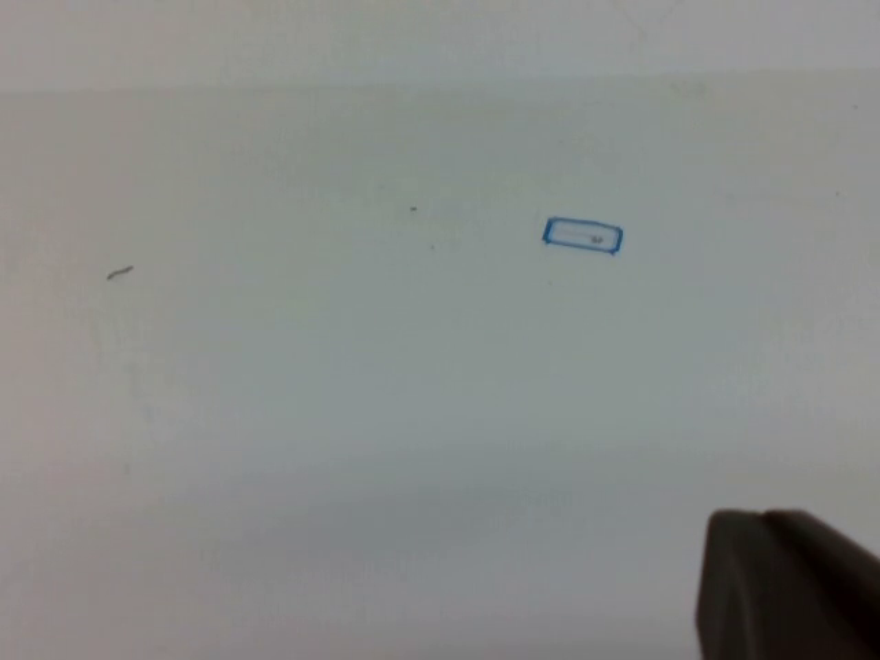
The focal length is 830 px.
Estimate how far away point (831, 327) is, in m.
0.37
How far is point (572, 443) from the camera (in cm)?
32.0
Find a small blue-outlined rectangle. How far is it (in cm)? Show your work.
Location: (582, 237)
Endpoints: (545, 228), (622, 241)
Size in the image = sqrt((622 - 545)**2 + (241 - 228)**2) = 78 px
True size ~ 3.9 cm
Depth = focal length * true size / size in the image = 830 * 3.9 / 78 = 41.5 cm
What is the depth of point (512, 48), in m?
0.53
